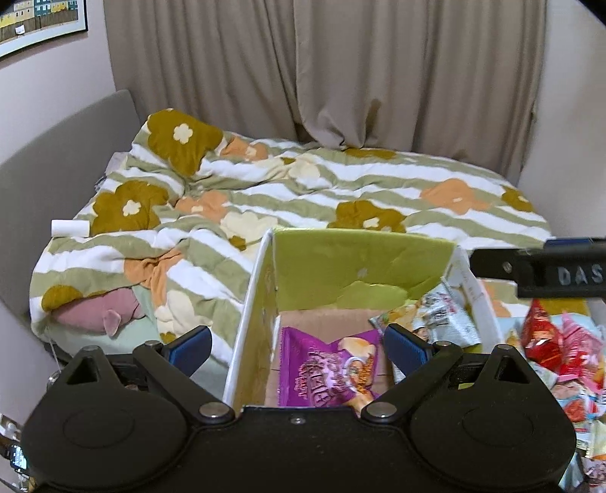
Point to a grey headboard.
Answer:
[56,167]

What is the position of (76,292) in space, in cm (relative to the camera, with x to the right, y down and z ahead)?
(-56.1, 10.5, 53.1)

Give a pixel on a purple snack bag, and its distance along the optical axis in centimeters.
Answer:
(325, 372), 25.1 centimeters

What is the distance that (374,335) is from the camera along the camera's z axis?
31.2 cm

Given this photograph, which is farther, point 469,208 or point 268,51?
point 268,51

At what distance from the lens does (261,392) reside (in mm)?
278

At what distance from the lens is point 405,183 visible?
1014 mm

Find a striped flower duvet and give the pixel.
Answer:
(303, 189)

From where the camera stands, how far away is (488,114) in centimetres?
109.4

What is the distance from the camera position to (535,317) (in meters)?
0.295

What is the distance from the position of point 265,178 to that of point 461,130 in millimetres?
1022

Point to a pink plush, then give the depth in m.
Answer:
(98, 311), 0.558 m

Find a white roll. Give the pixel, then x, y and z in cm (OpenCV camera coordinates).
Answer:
(71, 228), at (-69.2, -6.8, 63.7)

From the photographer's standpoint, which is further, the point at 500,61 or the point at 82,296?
the point at 500,61

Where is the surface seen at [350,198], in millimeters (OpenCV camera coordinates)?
(162, -165, 952)

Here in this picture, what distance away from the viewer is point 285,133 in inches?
52.88

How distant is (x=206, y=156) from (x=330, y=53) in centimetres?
68.4

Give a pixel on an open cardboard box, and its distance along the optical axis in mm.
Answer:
(359, 262), 361 mm

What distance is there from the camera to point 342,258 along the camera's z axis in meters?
0.357

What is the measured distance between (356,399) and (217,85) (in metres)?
1.405

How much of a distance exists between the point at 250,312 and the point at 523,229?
42.15 inches

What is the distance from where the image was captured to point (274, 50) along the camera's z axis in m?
1.027

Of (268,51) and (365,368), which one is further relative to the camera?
(268,51)
